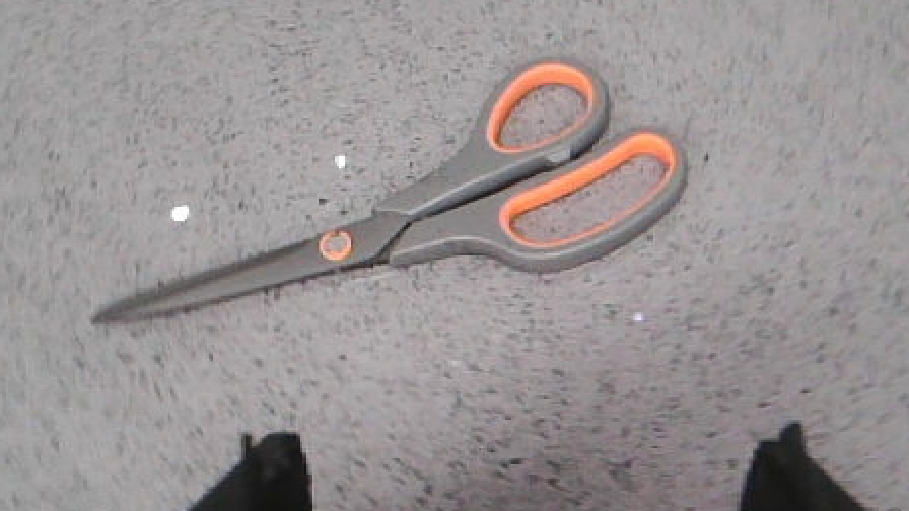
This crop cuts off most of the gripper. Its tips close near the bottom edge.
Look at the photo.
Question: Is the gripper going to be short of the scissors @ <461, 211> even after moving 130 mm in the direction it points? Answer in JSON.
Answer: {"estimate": true}

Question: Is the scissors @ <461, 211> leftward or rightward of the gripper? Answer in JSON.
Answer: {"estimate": "left"}

